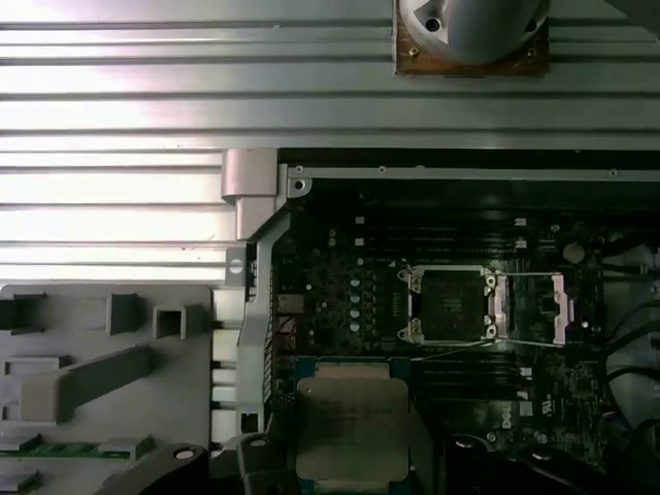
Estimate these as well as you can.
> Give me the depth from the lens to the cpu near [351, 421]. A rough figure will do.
approximately 15 cm
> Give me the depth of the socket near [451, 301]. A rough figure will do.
approximately 38 cm
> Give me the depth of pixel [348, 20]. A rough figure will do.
approximately 43 cm
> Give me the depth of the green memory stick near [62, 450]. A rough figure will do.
approximately 38 cm
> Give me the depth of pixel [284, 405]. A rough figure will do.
approximately 14 cm
